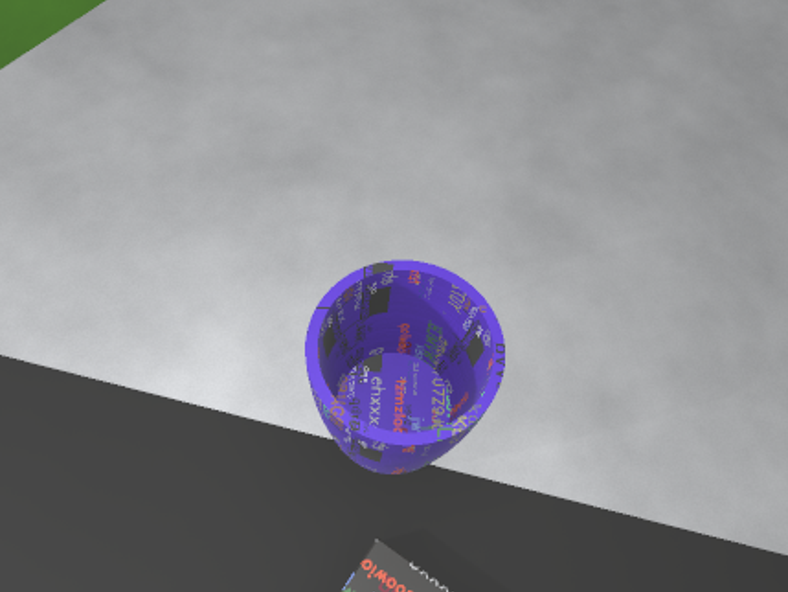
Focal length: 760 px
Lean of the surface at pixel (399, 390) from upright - 90 degrees
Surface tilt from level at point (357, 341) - 81 degrees
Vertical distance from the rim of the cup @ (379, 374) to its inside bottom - 6 cm
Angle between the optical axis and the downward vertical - 28 degrees
